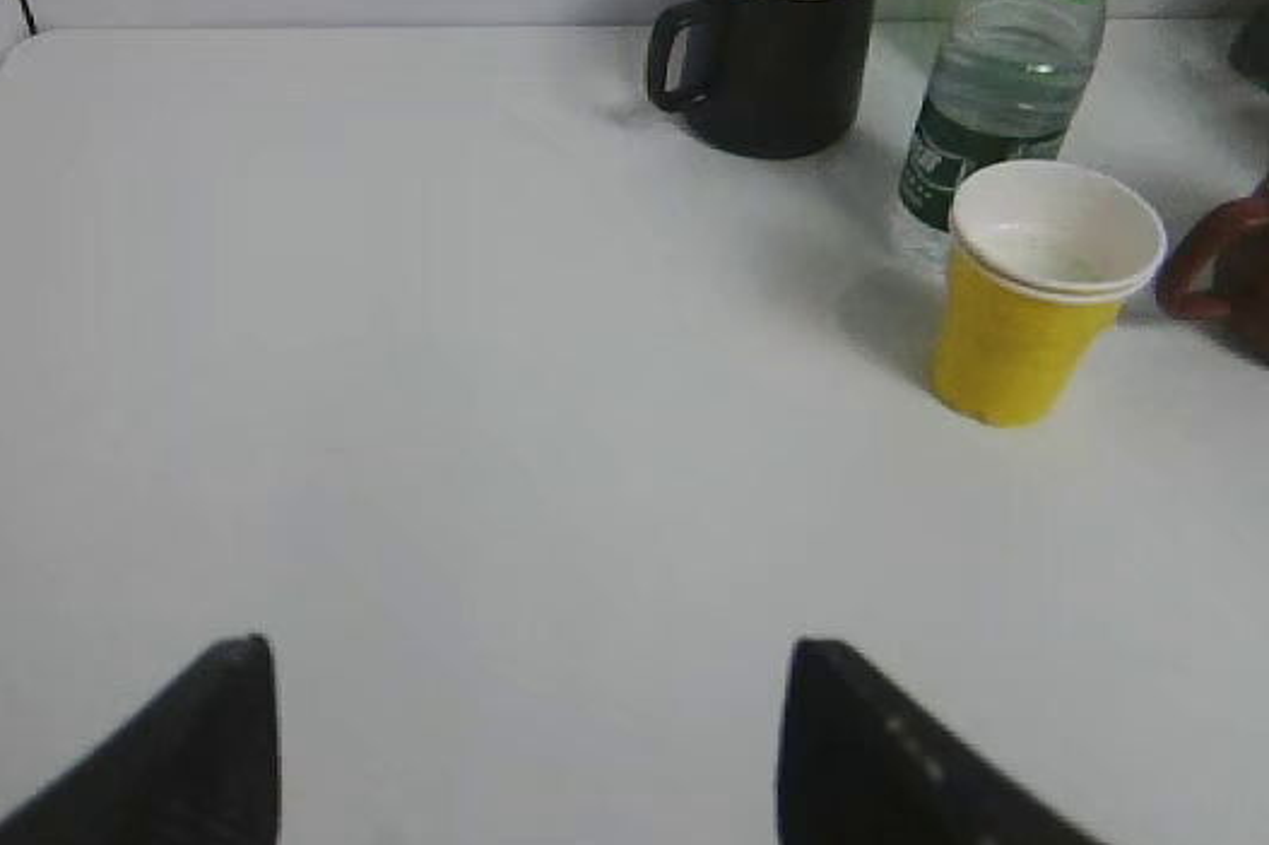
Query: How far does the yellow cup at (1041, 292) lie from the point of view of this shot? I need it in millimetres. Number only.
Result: 410
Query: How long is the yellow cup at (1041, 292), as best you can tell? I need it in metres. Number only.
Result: 0.097
